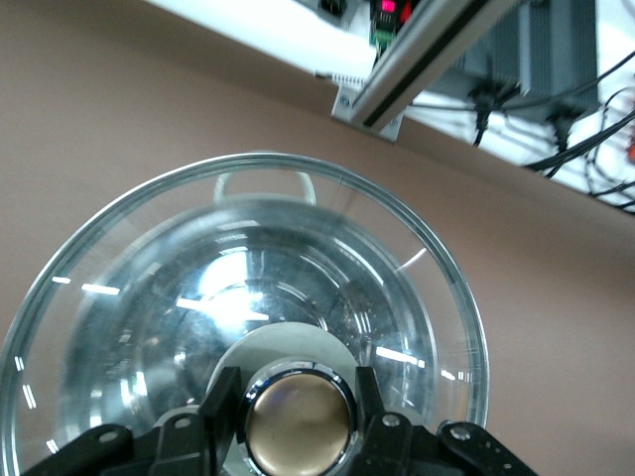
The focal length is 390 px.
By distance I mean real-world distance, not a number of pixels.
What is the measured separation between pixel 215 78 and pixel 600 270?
1.721 feet

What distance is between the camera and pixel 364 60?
0.440 meters

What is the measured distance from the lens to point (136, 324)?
0.636 ft

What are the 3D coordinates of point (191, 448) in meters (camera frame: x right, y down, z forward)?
(-0.033, 0.053, 0.098)

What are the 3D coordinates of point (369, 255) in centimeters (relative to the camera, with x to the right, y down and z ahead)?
(2.8, 0.7, 21.7)

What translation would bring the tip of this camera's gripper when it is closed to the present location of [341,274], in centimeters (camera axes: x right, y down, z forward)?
(2.2, -4.4, 5.6)

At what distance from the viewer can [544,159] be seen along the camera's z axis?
0.495 meters

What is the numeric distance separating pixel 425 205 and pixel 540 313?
0.197 meters

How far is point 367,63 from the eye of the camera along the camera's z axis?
0.440 meters

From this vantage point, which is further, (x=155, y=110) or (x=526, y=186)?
(x=526, y=186)

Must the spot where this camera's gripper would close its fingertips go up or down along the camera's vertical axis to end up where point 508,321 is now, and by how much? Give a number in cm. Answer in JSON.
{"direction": "down", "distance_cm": 3.1}

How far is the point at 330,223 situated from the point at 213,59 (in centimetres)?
28.4

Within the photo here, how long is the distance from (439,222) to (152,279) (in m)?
0.334

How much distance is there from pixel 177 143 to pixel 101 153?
69mm

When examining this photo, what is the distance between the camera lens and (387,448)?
9.9cm

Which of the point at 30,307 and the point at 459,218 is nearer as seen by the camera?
the point at 30,307

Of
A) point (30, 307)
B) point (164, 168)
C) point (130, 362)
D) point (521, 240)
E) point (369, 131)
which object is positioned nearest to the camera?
point (30, 307)

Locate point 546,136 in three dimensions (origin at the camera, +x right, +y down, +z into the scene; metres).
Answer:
(0.296, -0.139, 0.501)

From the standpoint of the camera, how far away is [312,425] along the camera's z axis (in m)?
0.137

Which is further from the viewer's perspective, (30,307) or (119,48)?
(119,48)

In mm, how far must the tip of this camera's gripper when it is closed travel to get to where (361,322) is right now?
68

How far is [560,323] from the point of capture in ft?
1.539

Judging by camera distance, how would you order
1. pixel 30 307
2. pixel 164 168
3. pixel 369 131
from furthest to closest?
pixel 369 131, pixel 164 168, pixel 30 307

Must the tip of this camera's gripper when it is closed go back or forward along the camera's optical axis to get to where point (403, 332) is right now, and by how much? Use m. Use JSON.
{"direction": "forward", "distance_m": 0.056}

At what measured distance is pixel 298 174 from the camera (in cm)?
20.8

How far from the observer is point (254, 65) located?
0.408 meters

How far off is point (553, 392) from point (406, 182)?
1.006 ft
